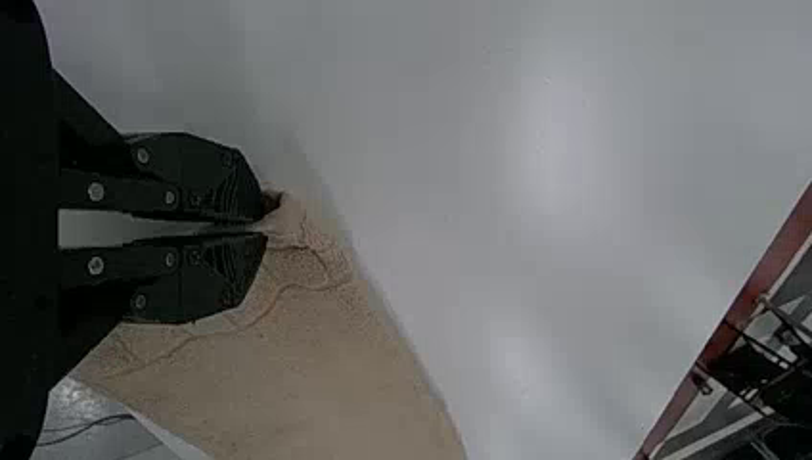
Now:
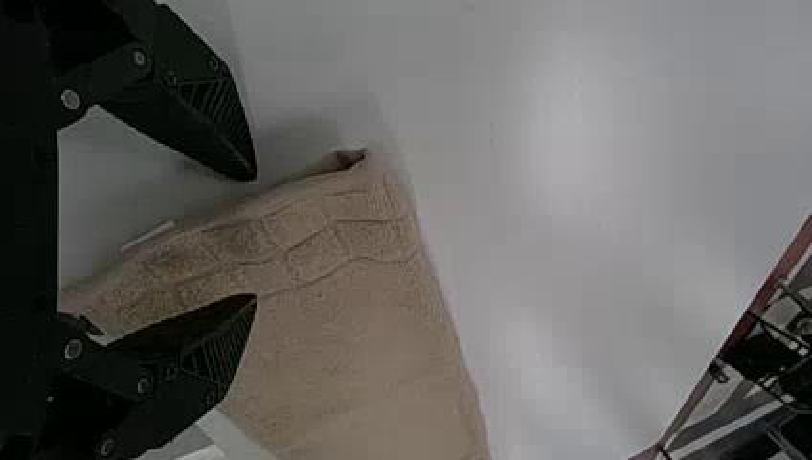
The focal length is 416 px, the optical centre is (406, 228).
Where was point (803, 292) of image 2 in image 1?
[784, 307]
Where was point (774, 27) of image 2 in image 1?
[701, 128]
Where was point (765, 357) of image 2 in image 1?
[747, 370]
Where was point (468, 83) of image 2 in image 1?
[427, 190]
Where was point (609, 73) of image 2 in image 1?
[555, 173]
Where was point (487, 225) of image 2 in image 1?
[450, 294]
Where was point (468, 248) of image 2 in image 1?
[433, 313]
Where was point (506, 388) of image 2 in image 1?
[475, 424]
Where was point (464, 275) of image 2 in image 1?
[430, 334]
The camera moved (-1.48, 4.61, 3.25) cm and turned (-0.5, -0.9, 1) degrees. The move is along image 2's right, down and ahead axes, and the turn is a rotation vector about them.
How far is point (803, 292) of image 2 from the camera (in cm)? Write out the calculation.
Same point in image 1: (784, 307)
Lens distortion: small
With the camera's turn undone = (784, 307) rotated by (0.5, 0.9, -1) degrees = (797, 298)
Shift in x = 797 - 803 = -6 px, too small to triangulate
Depth by eye: about 312.9 cm
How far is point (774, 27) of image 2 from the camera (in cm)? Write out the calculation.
Same point in image 1: (701, 128)
Lens distortion: small
With the camera's turn undone = (701, 128) rotated by (0.5, 0.9, -1) degrees = (710, 118)
Shift in y = 118 - 27 = 91 px
Pixels from centre = 118 - 228 = -110 px
Depth = (focal length * move down - pixels from centre * move ahead) / shift = (416 * 4.61 - (-110) * 3.25) / 91 = (1917.76 - (-357.5)) / 91 = 2275.26 / 91 = 25.0 cm
